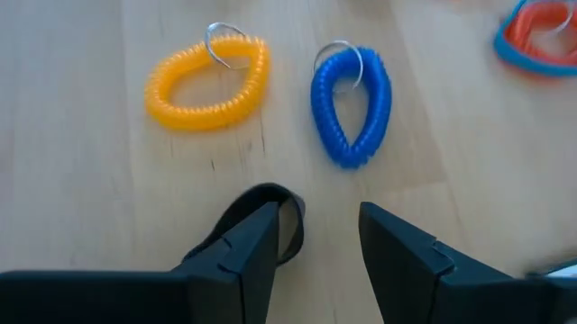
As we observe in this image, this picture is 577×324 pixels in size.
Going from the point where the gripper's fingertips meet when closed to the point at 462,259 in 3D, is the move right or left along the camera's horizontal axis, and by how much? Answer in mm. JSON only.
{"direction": "right", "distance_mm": 27}

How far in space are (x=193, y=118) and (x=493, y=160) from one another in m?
0.14

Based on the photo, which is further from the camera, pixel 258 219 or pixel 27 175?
pixel 27 175

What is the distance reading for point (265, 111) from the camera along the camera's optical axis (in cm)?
13.7

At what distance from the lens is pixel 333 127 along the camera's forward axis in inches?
5.01

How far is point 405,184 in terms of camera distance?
13.4 cm

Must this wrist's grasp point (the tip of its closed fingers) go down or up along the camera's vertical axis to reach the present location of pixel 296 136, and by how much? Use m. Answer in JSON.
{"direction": "up", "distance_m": 0.032}

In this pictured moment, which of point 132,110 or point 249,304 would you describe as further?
point 132,110

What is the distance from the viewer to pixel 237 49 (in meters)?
0.14

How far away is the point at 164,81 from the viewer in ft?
0.43

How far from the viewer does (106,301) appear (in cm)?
3.5

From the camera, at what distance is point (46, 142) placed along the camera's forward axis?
0.408 ft

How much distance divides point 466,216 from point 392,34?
0.10 m

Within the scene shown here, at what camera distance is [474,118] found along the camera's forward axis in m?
0.15

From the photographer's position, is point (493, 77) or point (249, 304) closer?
point (249, 304)

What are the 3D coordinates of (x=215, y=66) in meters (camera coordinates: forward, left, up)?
(0.141, 0.037, 0.048)

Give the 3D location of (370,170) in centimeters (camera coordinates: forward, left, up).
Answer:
(13.5, -3.7, -0.3)

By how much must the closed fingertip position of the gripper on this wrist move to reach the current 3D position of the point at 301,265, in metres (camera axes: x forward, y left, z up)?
(0.011, 0.006, -0.023)

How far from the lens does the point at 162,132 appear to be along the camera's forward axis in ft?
0.43

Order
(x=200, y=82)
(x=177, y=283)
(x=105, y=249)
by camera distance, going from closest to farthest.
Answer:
1. (x=177, y=283)
2. (x=105, y=249)
3. (x=200, y=82)

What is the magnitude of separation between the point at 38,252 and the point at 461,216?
17.9cm

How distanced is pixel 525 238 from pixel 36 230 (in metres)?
0.21

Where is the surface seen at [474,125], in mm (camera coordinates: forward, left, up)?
(146, -92, 20)

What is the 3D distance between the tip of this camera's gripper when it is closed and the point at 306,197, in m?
0.02

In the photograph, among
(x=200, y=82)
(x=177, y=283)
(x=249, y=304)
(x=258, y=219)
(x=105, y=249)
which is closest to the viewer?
(x=177, y=283)

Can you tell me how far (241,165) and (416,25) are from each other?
12.2 cm

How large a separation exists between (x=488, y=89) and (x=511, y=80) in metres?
0.02
